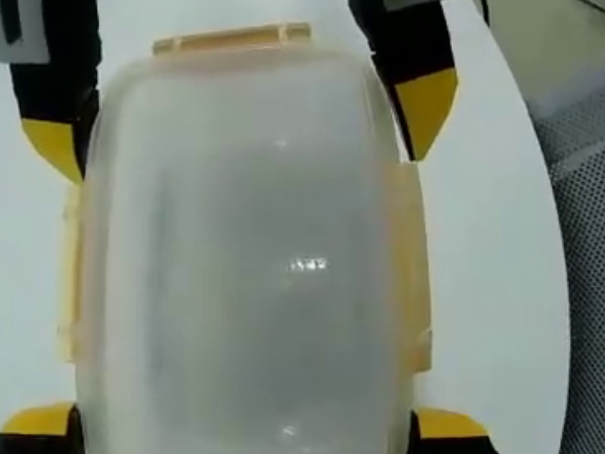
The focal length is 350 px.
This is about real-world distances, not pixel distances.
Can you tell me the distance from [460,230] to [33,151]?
284 mm

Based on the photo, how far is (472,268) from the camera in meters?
0.172

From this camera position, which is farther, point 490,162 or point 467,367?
point 490,162

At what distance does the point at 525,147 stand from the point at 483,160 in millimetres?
39

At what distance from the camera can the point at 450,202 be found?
0.594 ft

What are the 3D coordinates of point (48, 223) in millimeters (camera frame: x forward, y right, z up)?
(180, -160, 4)

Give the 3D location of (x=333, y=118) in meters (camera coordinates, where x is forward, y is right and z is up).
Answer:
(0.148, 0.014, 0.048)

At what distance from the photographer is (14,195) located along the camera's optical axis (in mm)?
185

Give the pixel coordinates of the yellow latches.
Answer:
(234, 40)

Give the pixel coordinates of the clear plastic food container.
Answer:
(243, 293)

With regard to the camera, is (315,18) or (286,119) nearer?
(286,119)

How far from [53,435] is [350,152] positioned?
0.485ft

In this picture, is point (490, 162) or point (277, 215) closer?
point (277, 215)

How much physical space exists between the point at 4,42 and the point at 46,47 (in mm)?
16

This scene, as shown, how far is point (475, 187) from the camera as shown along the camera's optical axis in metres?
0.183

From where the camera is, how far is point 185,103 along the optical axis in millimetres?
146

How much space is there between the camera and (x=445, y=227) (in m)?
0.178

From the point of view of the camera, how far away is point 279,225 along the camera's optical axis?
14.4cm

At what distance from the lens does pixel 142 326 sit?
0.133 meters
